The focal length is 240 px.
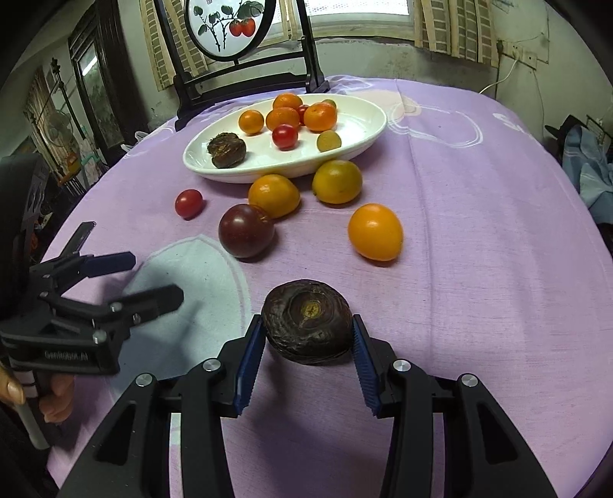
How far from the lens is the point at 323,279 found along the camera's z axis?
0.501 feet

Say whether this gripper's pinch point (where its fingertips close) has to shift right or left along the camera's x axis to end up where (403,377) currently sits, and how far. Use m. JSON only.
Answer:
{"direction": "right", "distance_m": 0.031}

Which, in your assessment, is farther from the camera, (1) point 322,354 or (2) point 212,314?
(2) point 212,314

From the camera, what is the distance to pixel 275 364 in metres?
0.123

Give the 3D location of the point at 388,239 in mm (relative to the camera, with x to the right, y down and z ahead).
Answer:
(48, -13, 136)

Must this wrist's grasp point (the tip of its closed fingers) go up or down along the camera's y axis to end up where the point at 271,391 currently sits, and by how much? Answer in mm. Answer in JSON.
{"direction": "down", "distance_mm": 35}

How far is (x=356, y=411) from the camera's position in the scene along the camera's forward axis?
10.1 cm

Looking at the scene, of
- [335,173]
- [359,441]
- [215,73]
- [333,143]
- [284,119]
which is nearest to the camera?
[359,441]

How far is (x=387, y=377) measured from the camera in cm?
7.2

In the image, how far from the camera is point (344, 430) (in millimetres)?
96

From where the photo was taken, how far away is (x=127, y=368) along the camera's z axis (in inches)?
5.01

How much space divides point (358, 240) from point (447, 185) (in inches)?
4.72

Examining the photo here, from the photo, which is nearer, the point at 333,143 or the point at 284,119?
the point at 333,143

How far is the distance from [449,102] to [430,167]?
26.1 cm

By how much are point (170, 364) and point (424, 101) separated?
493 mm

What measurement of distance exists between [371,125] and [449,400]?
29.2cm

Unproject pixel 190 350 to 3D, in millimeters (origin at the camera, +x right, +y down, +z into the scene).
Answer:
(-77, 59, 134)

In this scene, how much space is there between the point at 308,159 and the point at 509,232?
17.9 cm

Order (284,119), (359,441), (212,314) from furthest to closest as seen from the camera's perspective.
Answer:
(284,119)
(212,314)
(359,441)

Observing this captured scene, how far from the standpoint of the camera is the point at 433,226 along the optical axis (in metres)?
0.162

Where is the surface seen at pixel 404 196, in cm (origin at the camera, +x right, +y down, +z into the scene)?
(8.3, -5.5, 18.7)

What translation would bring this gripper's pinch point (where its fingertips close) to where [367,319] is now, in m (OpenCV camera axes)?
(0.034, -0.002, 0.003)

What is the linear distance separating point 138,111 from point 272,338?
1.808m

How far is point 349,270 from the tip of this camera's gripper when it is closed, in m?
0.047

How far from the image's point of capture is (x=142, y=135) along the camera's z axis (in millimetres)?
913

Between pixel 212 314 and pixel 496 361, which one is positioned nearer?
pixel 496 361

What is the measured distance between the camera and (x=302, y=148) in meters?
0.249
